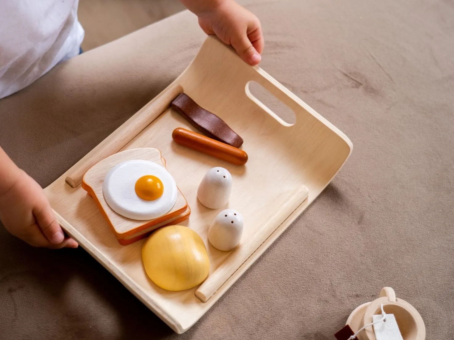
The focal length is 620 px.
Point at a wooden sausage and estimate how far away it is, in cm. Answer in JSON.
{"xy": [209, 146], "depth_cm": 73.0}
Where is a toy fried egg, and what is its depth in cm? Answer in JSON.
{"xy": [139, 190], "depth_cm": 66.9}
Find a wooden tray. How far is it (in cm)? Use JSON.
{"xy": [188, 166], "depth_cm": 73.6}
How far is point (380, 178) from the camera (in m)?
0.77
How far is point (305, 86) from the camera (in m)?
0.85
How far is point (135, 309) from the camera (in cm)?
65.5
